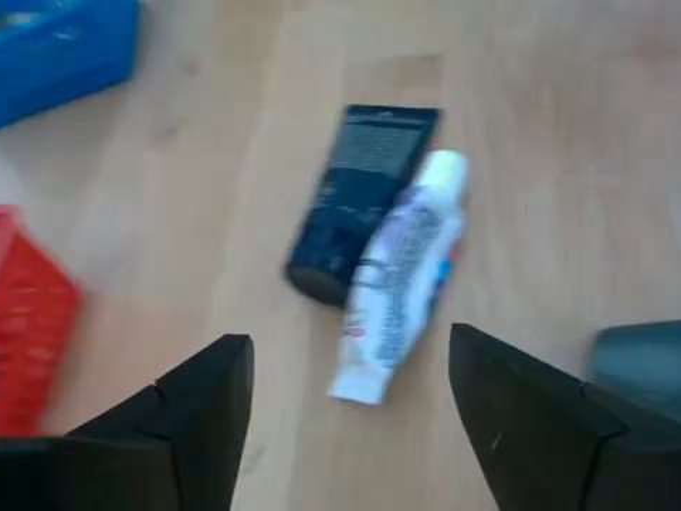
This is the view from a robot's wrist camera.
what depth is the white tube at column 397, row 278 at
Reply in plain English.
Roughly 6.2 in.

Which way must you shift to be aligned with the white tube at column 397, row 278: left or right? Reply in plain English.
My answer: right.

